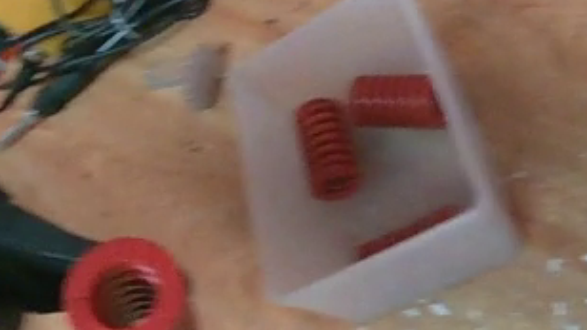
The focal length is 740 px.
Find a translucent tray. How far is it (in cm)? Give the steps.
Pixel: (374, 151)
Edge pixels: (282, 37), (406, 303)
Apparent size = sqrt((406 - 282)^2 + (303 - 37)^2) = 293 px
Physical size: about 15.4 cm
Depth = focal length * physical size / apparent size = 740 * 15.4 / 293 = 38.9 cm
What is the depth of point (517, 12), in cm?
41.1
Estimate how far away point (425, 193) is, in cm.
39.2
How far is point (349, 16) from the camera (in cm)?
38.8
